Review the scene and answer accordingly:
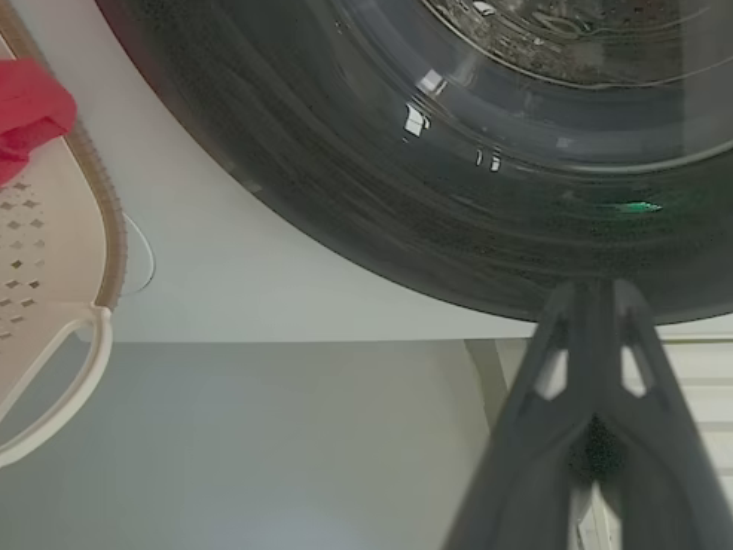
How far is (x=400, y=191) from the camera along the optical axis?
41.6cm

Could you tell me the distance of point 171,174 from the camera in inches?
19.94

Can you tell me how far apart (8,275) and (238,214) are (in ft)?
0.436

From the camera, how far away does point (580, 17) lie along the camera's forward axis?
1.261 ft

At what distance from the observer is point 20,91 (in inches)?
15.44

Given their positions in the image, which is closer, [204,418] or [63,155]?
[63,155]

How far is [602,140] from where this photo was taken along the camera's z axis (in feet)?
1.304

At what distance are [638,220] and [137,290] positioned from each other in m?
0.372

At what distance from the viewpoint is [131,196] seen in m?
0.531

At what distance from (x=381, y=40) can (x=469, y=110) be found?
0.063 m

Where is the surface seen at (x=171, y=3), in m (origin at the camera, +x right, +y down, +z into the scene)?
(-0.094, -0.134, 0.385)

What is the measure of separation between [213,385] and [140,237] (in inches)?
13.42

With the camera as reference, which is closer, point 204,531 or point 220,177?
point 220,177

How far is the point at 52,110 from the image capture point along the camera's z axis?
1.364 feet

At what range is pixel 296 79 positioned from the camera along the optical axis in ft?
1.297

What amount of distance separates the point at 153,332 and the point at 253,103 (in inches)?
10.63

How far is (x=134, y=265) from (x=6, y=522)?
0.211 meters

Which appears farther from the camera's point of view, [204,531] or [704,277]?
[204,531]

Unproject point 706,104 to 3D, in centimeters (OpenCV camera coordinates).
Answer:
(18.9, -9.4, 37.4)

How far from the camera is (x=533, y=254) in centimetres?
41.8

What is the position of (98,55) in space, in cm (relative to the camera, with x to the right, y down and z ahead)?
(-14.8, -12.6, 45.9)
